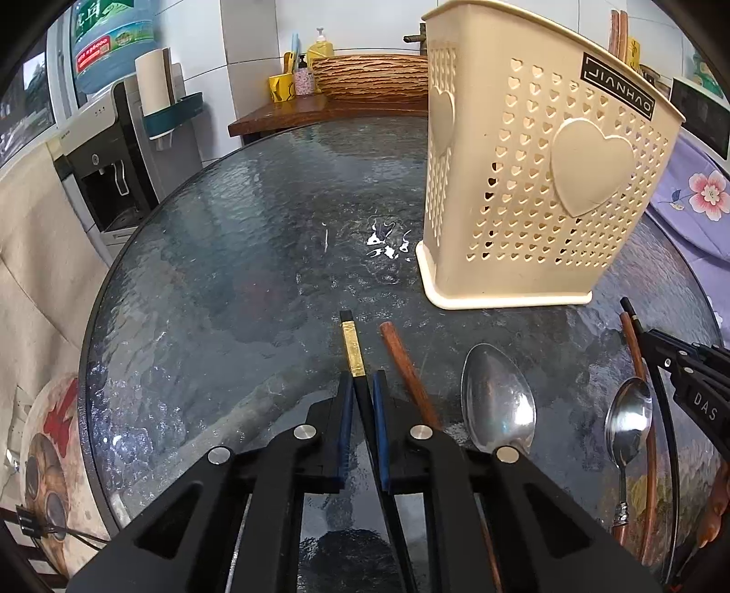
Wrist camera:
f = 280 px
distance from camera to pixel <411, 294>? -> ~0.17 meters.
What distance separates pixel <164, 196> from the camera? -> ~0.58 meters.
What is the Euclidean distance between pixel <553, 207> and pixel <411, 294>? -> ~0.10 meters.
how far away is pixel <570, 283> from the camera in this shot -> ~0.15 meters.
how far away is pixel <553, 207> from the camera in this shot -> ~0.10 meters.
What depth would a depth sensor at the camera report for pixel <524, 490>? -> ~0.05 meters.
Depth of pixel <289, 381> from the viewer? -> ~0.14 meters.
